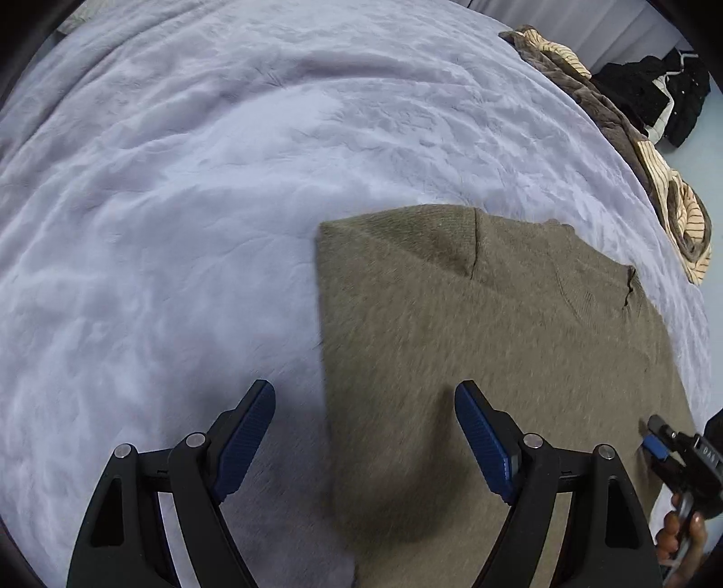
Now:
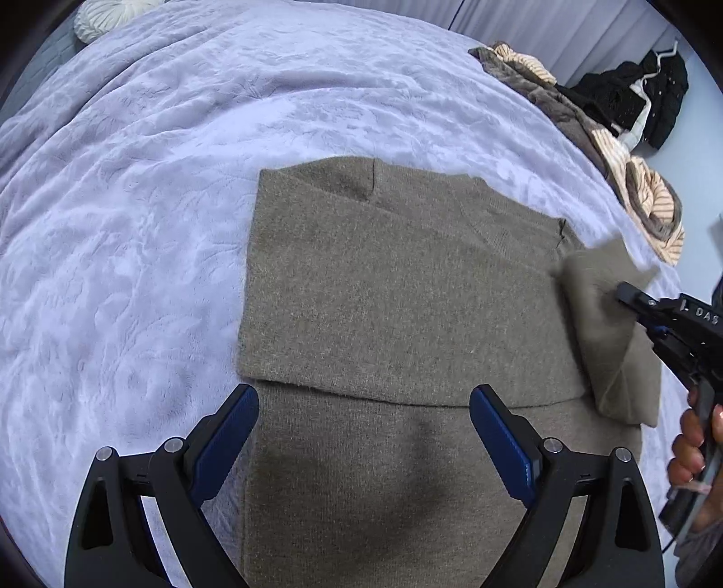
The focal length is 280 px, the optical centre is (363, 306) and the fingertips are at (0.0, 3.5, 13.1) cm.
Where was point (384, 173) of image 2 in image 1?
[489, 234]
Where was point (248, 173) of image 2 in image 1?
[294, 224]
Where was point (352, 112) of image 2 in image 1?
[422, 119]
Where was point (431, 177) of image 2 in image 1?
[532, 233]
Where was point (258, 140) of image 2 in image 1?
[297, 159]
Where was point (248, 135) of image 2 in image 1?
[279, 149]
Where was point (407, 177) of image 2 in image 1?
[510, 236]
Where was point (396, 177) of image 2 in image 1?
[500, 238]
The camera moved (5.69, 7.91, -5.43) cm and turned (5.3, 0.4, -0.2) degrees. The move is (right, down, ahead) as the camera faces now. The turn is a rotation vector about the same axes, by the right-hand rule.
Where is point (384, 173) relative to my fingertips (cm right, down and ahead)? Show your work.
In image 1: (489, 234)
Lens distortion: too large to triangulate
Estimated depth ~ 21.1 cm
Right of the camera ~ 1.7 cm
Down from the camera ~ -11.0 cm
From the fingertips = (right, down, depth) - fingertips = (1.7, -11.0, 21.1) - (0.0, 3.5, 13.1) = (1.7, -14.5, 8.0) cm
If I closed now, would that point be between the fingertips? no
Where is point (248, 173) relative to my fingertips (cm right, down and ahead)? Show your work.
In image 1: (294, 224)
Lens distortion: too large to triangulate
Estimated depth ~ 19.6 cm
Right of the camera ~ -9.4 cm
Down from the camera ~ -11.0 cm
From the fingertips = (right, down, depth) - fingertips = (-9.4, -11.0, 19.6) - (0.0, 3.5, 13.1) = (-9.4, -14.5, 6.5) cm
If I closed now, would that point be between the fingertips? no
